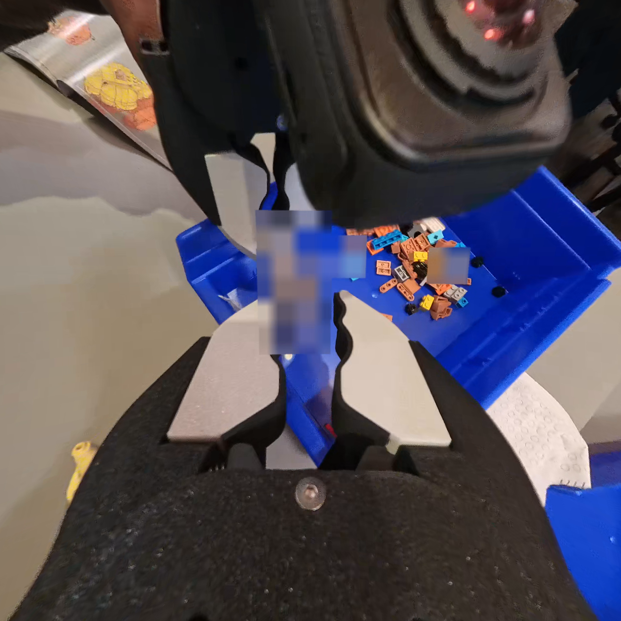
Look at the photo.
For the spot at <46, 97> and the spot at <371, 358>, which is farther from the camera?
The spot at <46, 97>.
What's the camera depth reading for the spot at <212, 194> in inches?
Approx. 4.9 inches.
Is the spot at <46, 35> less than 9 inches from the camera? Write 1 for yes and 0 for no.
0
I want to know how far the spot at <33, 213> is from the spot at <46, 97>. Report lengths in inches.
Approx. 6.2 inches.
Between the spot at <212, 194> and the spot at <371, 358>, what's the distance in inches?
Approx. 4.1 inches.
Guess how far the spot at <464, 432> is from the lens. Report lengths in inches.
Approx. 2.6 inches.
